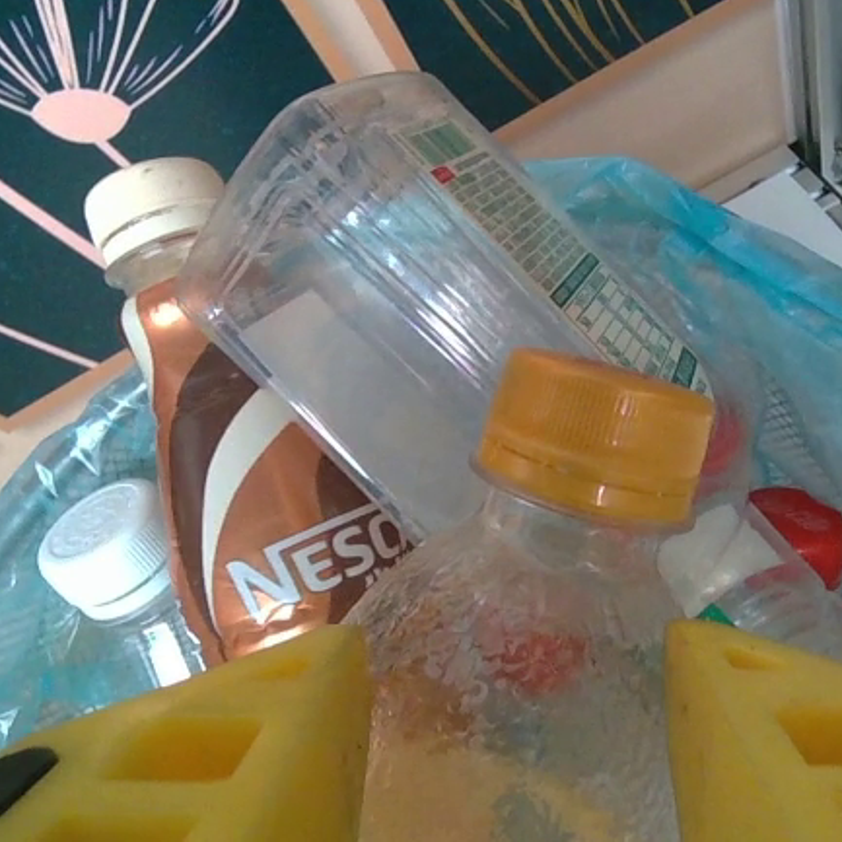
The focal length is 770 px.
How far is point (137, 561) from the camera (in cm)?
17.8
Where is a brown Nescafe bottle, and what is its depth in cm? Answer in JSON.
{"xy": [279, 541], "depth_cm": 15.1}
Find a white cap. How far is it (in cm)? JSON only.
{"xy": [158, 199], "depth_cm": 16.7}
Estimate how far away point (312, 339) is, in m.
0.124
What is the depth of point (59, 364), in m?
0.489
